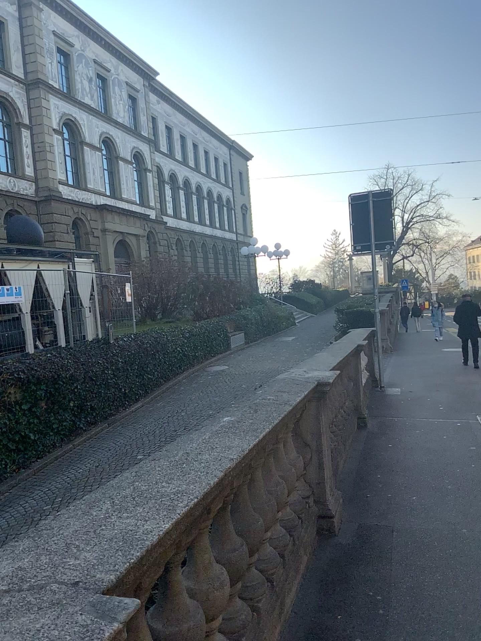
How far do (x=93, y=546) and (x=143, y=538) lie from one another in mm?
115

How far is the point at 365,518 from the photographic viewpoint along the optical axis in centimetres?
383

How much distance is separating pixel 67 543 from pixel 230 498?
45.9 inches

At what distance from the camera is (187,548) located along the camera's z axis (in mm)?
1872

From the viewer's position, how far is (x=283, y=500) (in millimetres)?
2941

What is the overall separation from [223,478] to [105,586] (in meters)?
0.68

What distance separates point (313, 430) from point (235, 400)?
894 millimetres

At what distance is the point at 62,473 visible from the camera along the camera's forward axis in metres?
1.74

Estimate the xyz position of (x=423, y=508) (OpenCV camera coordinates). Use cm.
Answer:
(137, 145, 397)

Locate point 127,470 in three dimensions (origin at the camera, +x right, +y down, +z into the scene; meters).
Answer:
(-0.36, 0.50, 1.71)

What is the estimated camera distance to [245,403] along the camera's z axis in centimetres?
274

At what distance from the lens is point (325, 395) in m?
3.80

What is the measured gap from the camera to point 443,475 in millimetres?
4625

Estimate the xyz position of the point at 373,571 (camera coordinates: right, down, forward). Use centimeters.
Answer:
(78, 150, 310)

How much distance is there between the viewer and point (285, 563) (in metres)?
2.85

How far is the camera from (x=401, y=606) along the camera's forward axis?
2.74 meters
